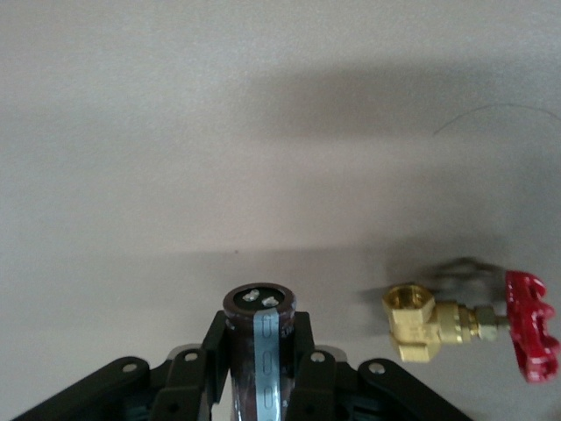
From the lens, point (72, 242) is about 207 millimeters away.
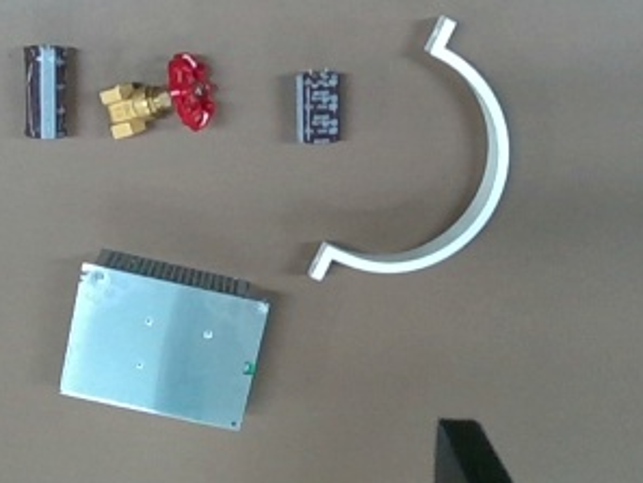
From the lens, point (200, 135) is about 579 millimeters away.
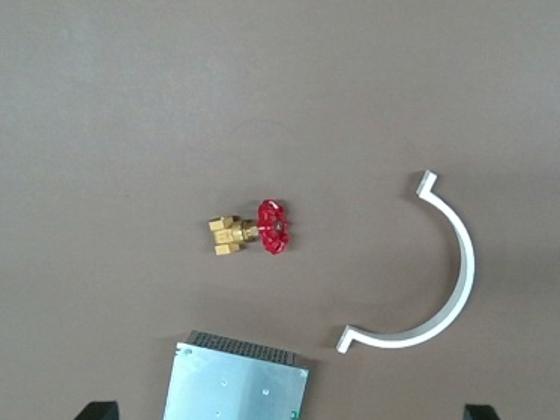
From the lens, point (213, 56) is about 565 millimeters away.
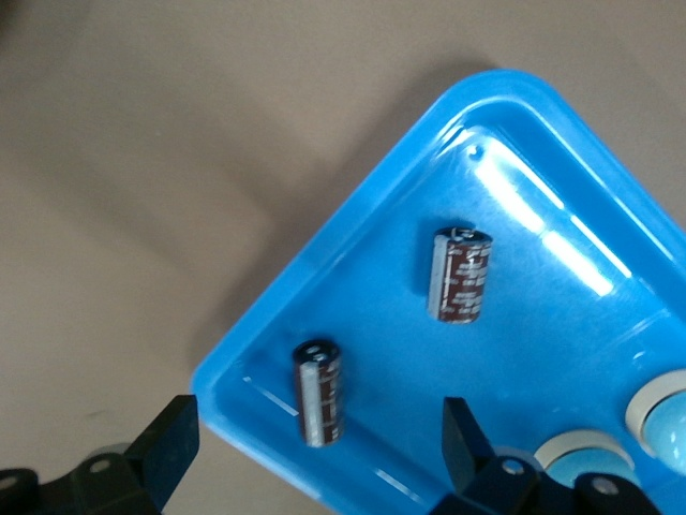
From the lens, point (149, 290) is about 259 millimeters away.
